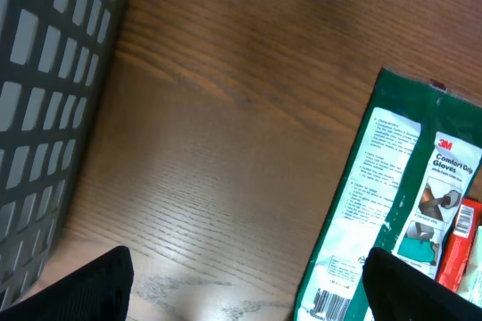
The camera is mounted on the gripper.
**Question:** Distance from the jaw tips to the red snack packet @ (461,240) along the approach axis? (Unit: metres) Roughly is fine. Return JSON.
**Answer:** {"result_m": 0.16}

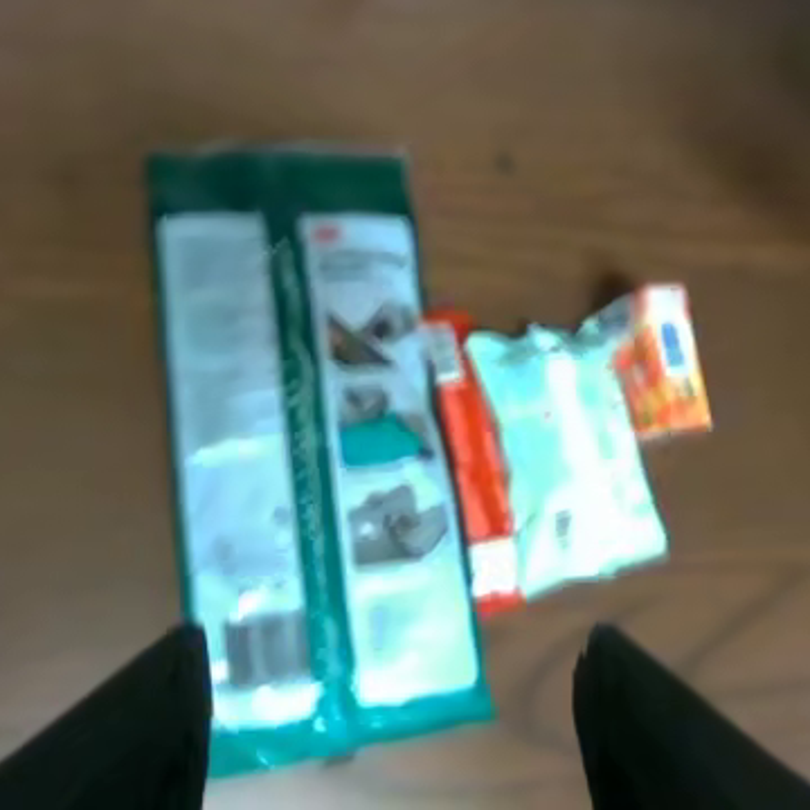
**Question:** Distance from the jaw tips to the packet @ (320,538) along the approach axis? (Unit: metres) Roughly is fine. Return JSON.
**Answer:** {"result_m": 0.21}

